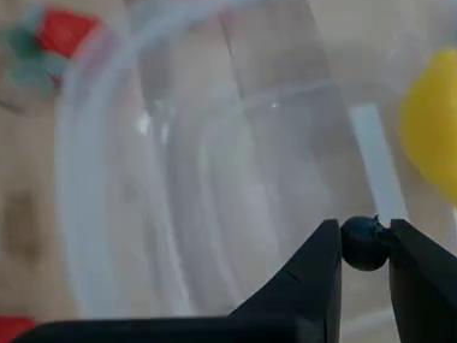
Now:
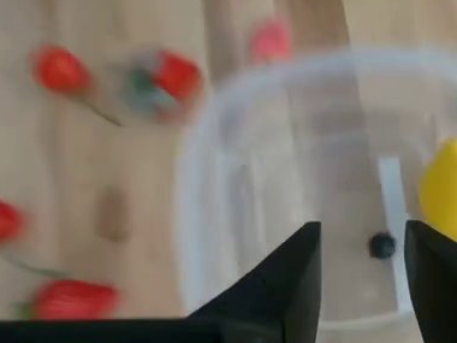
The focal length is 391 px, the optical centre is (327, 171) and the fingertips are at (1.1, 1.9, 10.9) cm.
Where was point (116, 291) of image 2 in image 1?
[31, 320]
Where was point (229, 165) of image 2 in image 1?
[160, 138]
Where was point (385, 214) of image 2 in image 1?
[368, 179]
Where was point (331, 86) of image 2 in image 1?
[277, 15]
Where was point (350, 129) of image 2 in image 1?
[310, 75]
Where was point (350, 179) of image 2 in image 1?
[318, 140]
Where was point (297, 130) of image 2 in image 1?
[242, 80]
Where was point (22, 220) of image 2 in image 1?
out of view
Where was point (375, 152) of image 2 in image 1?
[345, 102]
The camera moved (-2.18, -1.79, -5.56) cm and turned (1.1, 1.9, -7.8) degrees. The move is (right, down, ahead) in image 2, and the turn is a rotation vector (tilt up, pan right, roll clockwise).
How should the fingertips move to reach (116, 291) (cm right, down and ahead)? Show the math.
Match in image 1: (31, 320)
Lens distortion: small
With the camera's turn undone = (31, 320) rotated by (-1.1, -1.9, 7.8) degrees = (-11, 289)
Disparity in x = -11 - 116 = -127 px
Pixels from centre = -11 - 327 = -338 px
Depth = (focal length * move right - pixels from centre * move ahead) / disparity = (391 * (-2.18) - (-338) * (-5.56)) / (-127) = (-852.38 - 1879.28) / (-127) = -2731.66 / (-127) = 21.5 cm
Right of the camera = (x - centre x) * depth / focal length = (116 - 327) * 21.5 / 391 = -11.6 cm
Down from the camera = (y - centre y) * depth / focal length = (291 - 171) * 21.5 / 391 = 6.6 cm
From the fingertips = (right, down, depth) - fingertips = (-11.6, 6.6, 21.5) - (1.1, 1.9, 10.9) = (-12.7, 4.7, 10.6) cm
Would closing now pinch that exact spot? no
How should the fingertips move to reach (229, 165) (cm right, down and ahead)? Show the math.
Match in image 1: (160, 138)
Lens distortion: small
With the camera's turn undone = (160, 138) rotated by (-1.1, -1.9, 7.8) degrees = (150, 122)
Disparity in x = 150 - 229 = -79 px
Pixels from centre = 150 - 327 = -177 px
Depth = (focal length * move right - pixels from centre * move ahead) / disparity = (391 * (-2.18) - (-177) * (-5.56)) / (-79) = (-852.38 - 984.12) / (-79) = -1836.5 / (-79) = 23.2 cm
Right of the camera = (x - centre x) * depth / focal length = (229 - 327) * 23.2 / 391 = -5.8 cm
Down from the camera = (y - centre y) * depth / focal length = (165 - 171) * 23.2 / 391 = -0.4 cm
From the fingertips = (right, down, depth) - fingertips = (-5.8, -0.4, 23.2) - (1.1, 1.9, 10.9) = (-6.9, -2.3, 12.3) cm
Would closing now pinch that exact spot? no
